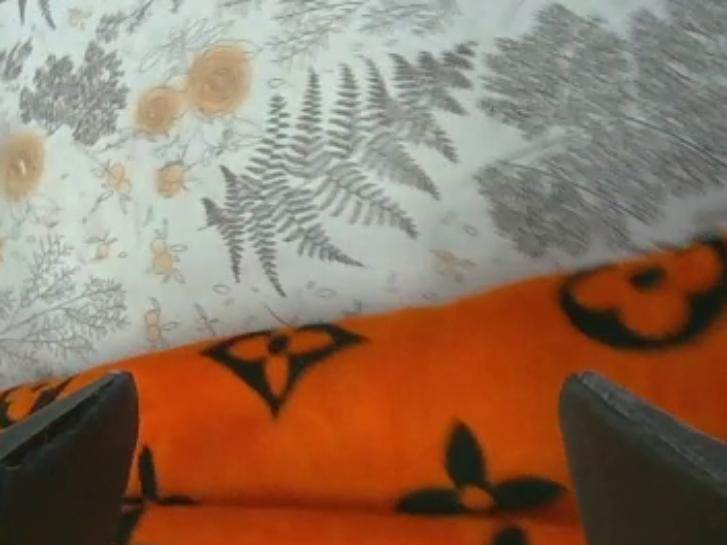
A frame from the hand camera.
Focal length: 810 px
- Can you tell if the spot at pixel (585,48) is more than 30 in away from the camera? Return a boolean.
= false
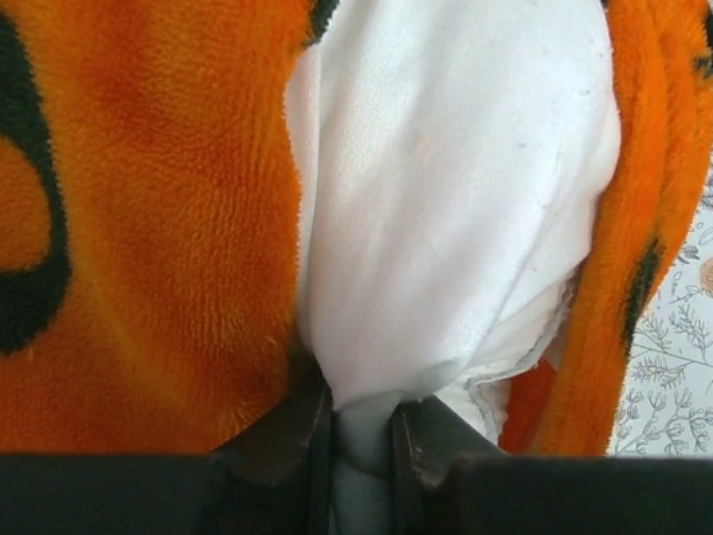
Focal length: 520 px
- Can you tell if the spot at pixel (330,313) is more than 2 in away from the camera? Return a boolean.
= true
